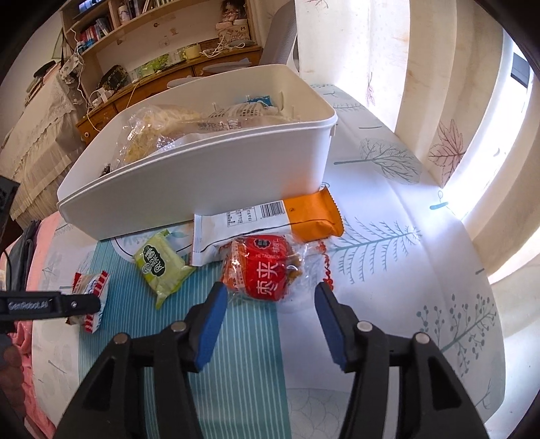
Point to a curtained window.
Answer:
[473, 135]

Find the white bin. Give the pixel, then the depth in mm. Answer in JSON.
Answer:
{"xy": [202, 175], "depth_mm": 149}

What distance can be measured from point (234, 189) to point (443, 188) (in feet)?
0.823

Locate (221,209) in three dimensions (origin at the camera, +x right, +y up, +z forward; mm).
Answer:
(-46, 22, 190)

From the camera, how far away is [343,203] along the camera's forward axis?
19.6 centimetres

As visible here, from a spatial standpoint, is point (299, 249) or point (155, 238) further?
point (155, 238)

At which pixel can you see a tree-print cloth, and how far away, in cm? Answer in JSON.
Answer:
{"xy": [387, 236], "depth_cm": 17.1}

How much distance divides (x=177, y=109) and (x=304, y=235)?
17.8 cm

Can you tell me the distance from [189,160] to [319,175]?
106 mm

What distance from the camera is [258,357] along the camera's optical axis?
0.425 feet

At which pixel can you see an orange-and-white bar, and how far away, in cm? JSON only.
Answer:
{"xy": [270, 219], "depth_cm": 16.9}

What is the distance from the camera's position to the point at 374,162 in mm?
227

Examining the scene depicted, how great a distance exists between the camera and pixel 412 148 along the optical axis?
0.757 ft

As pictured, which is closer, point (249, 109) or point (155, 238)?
point (155, 238)

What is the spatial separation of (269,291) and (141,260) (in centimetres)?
12.6

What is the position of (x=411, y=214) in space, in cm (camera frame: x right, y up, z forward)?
(14.8, 1.9, 18.0)

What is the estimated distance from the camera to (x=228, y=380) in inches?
4.74

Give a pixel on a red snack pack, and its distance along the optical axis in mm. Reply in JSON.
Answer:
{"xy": [266, 266], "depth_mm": 133}

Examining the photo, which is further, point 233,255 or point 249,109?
point 249,109

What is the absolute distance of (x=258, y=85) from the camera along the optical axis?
0.284 m

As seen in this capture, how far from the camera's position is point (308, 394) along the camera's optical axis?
0.110 m

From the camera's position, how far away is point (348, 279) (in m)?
0.155

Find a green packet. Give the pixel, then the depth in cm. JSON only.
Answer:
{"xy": [162, 265], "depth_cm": 16.0}
